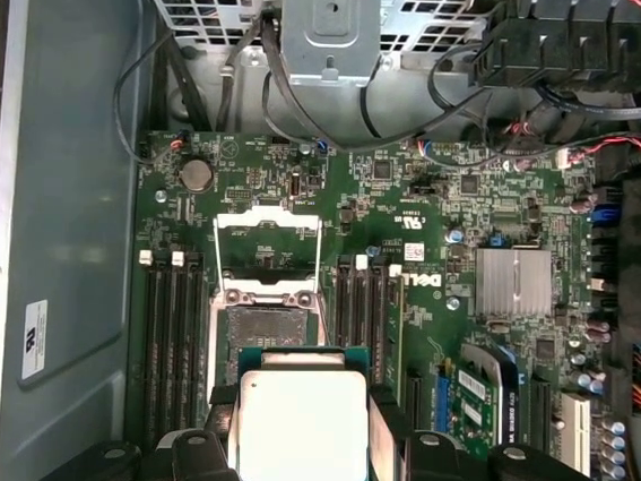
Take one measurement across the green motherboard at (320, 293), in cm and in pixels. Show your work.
True span: about 29.9 cm
Edges: (132, 288), (588, 302)
Span in the image = sqrt((588 - 132)^2 + (302 - 288)^2) = 456 px
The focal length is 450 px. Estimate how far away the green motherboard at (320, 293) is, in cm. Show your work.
Depth = focal length * true span / span in the image = 450 * 29.9 / 456 = 29.5 cm
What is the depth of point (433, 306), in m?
0.292
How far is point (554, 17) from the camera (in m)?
0.226
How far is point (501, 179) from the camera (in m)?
0.297
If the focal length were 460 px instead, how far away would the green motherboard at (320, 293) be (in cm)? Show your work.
Depth = focal length * true span / span in the image = 460 * 29.9 / 456 = 30.2 cm
